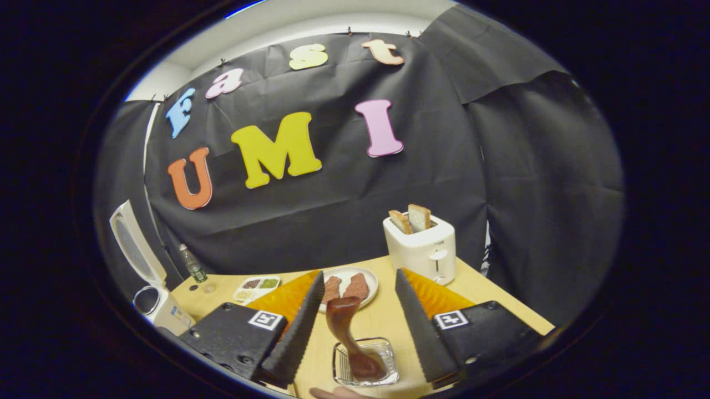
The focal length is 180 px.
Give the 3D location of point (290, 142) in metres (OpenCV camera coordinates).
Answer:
(-0.276, -0.287, 0.676)

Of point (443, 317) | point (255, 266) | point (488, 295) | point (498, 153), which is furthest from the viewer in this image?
point (255, 266)

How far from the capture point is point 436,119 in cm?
69.4

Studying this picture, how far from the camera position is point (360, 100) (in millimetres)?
679

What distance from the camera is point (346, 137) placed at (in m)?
0.699

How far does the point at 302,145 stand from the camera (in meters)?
0.685

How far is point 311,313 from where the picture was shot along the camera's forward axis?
9.1cm

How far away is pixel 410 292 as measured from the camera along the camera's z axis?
10.2cm

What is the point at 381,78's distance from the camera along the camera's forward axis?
2.176 ft

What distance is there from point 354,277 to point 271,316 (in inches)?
17.53

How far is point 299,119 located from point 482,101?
0.860 m

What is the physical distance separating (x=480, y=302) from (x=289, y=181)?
78.5cm

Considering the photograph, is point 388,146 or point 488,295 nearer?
point 488,295

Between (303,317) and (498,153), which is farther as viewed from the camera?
(498,153)

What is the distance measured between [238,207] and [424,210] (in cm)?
74.8

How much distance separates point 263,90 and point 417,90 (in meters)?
0.743

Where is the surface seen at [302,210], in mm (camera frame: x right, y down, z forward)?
(-227, 40, 724)

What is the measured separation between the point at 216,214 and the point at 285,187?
0.390m

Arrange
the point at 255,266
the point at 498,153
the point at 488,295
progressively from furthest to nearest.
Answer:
the point at 255,266 > the point at 498,153 > the point at 488,295

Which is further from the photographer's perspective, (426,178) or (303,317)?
(426,178)

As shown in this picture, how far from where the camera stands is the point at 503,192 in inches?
24.90

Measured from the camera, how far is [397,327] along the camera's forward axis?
263 mm

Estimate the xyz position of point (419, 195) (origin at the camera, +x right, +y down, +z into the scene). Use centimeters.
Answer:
(27.3, -3.3, 74.9)
